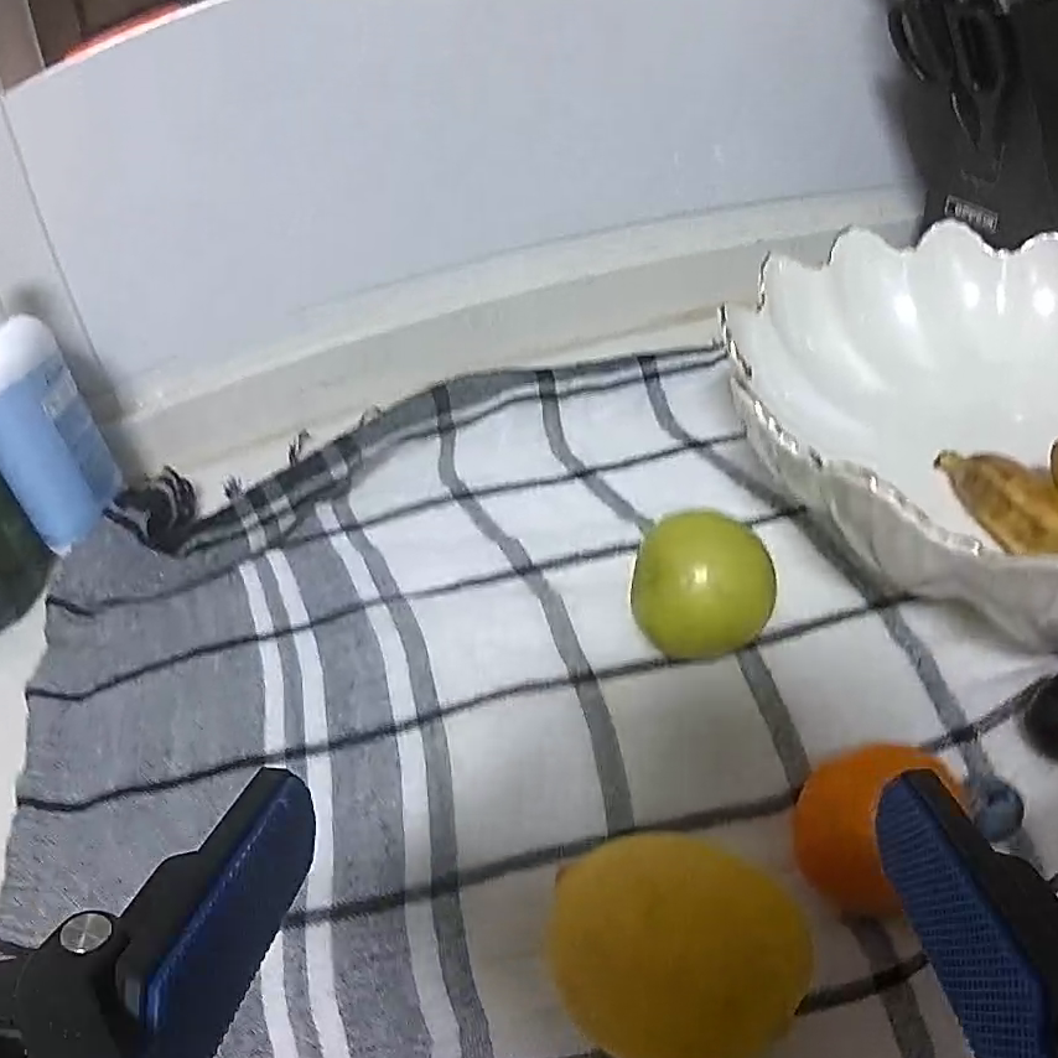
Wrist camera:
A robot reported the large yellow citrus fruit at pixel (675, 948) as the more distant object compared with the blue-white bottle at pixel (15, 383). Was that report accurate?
No
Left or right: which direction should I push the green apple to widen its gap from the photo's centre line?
Right
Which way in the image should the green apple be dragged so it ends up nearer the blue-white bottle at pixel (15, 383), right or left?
Left
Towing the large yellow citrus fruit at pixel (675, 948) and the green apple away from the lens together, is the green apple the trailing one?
No
